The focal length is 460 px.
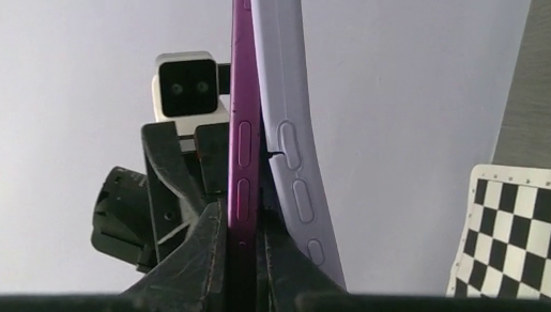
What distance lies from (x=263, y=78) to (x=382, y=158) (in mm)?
649

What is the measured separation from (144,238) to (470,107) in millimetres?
563

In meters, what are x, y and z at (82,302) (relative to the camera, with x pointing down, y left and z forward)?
(0.011, 0.014, 0.033)

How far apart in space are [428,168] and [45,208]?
61.3cm

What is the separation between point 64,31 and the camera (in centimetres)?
68.3

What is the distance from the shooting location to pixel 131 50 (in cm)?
69.2

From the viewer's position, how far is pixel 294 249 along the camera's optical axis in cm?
10.5

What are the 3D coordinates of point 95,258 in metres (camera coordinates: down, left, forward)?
(0.166, 0.293, 0.735)

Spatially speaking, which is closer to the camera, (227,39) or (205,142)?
(205,142)

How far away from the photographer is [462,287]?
0.669 meters

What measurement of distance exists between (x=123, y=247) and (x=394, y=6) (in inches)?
21.12

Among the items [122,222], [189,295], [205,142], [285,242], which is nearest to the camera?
[189,295]

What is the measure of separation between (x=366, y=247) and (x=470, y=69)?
1.046ft

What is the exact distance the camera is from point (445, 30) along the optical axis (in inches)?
27.94

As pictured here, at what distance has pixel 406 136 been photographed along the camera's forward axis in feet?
2.397

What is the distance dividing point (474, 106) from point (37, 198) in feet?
2.302

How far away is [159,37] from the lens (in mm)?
691

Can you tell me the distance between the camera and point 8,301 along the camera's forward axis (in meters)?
0.033

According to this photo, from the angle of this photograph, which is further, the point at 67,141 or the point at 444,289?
the point at 444,289

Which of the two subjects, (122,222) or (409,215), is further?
(409,215)

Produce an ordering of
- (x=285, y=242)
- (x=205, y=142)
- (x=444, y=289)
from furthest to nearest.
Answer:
(x=444, y=289) → (x=205, y=142) → (x=285, y=242)

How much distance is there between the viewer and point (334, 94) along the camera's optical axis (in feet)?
2.349

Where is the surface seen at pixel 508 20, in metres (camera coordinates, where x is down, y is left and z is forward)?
(-0.203, -0.350, 0.713)
